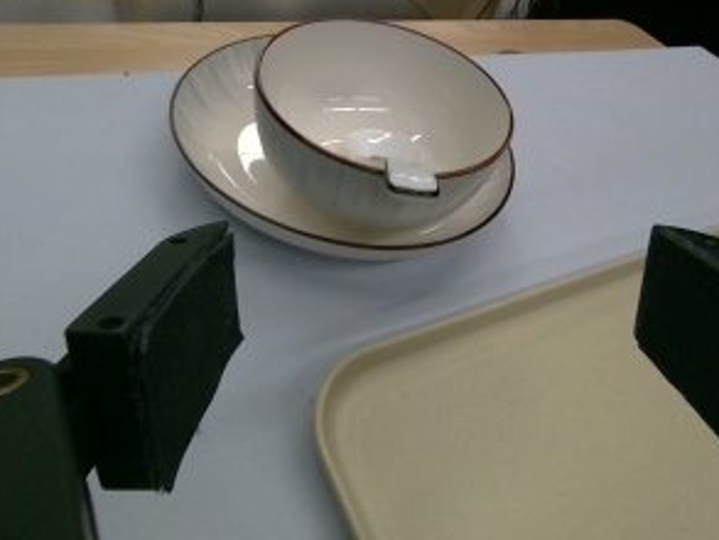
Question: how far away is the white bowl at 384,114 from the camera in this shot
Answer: Close to 27.7 centimetres.

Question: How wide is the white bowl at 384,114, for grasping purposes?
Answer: Around 10.9 centimetres, I'd say.

